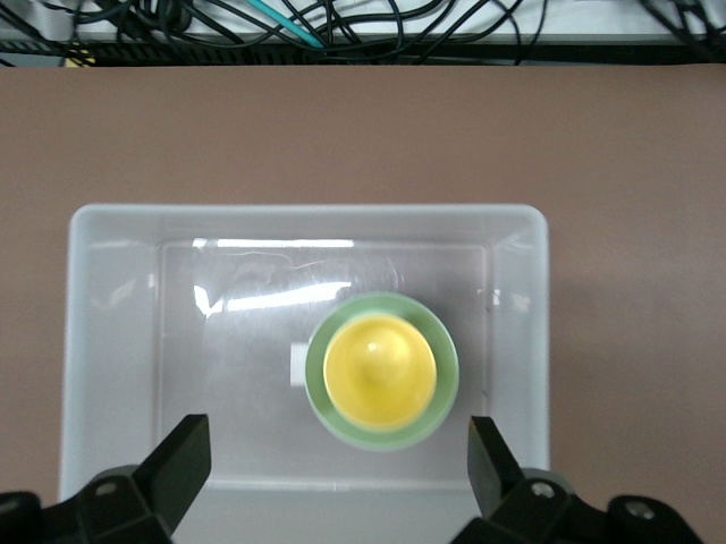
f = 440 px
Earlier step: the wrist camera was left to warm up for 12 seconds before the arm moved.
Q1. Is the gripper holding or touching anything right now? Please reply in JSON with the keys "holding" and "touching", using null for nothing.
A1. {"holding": null, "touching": null}

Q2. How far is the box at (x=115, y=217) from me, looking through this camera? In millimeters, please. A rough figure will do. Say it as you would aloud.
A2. three hundred nine millimetres

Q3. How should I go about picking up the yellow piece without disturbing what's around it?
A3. Grip it gently by its rim and lift it straight up.

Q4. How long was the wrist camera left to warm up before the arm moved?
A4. 12 seconds

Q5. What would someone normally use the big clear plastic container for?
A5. It is normally used for storing or carrying things.

